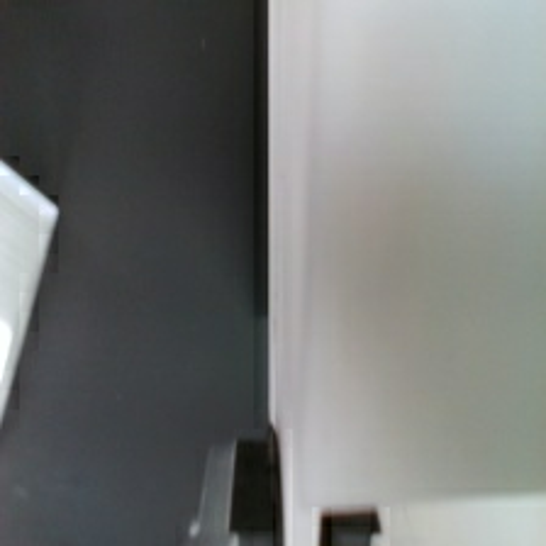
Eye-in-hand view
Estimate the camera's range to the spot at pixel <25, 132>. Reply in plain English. Somewhere near 13.8 cm.
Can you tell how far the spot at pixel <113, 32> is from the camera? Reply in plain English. Maybe 13.2 cm.
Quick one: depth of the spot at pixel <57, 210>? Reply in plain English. Its depth is about 14.8 cm.
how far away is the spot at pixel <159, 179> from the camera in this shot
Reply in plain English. 15.1 cm.
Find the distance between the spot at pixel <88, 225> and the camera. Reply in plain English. I'd say 15.3 cm.
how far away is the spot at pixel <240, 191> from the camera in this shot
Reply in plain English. The depth is 15.8 cm.
